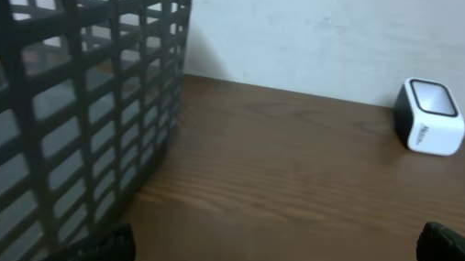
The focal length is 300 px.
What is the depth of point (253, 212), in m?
0.32
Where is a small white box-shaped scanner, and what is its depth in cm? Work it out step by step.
Pixel: (430, 124)
Endpoints: (393, 110), (464, 123)
Size in pixels = sqrt((464 - 393)**2 + (123 - 110)**2) = 72 px
Actual size ~ 11.9 cm
Depth = focal length * actual size / size in pixels = 300 * 11.9 / 72 = 49.6 cm
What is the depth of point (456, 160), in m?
0.49
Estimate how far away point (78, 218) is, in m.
0.20
